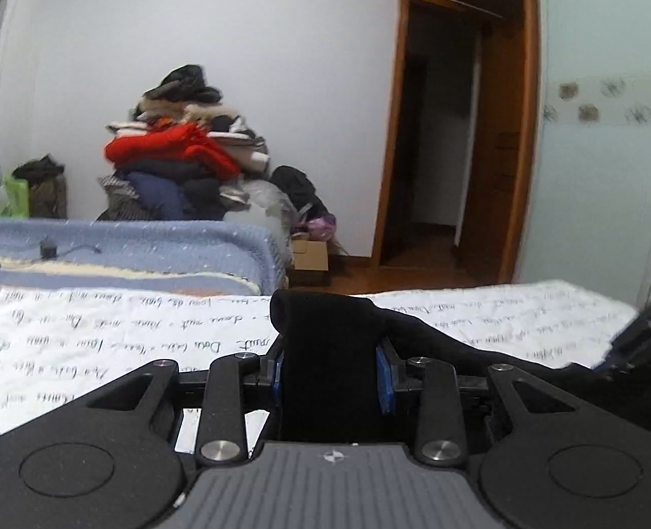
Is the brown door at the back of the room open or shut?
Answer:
The brown door is open.
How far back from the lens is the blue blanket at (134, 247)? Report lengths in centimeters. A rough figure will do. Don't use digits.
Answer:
ninety-eight centimetres
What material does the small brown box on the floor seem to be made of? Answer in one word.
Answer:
Cardboard
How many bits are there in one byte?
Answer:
Eight bits
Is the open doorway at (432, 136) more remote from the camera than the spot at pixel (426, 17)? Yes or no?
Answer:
yes
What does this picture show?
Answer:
A black gripper holds a piece of dark fabric over a bed with a white, writing-patterned cover, with a tall pile of clothes and a doorway in the background.
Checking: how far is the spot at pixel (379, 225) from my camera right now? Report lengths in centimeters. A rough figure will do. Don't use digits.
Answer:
two hundred sixty-six centimetres
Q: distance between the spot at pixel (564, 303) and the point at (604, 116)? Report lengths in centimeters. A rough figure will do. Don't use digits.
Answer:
eighty-four centimetres
